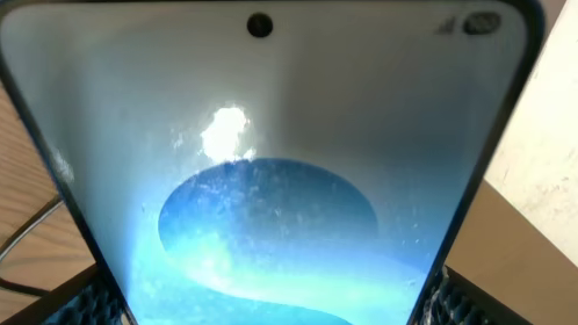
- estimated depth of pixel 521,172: 74.8 centimetres
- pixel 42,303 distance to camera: 6.8 centimetres
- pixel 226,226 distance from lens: 7.7 centimetres
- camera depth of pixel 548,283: 78.9 centimetres
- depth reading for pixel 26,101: 6.1 centimetres
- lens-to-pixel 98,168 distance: 6.8 centimetres
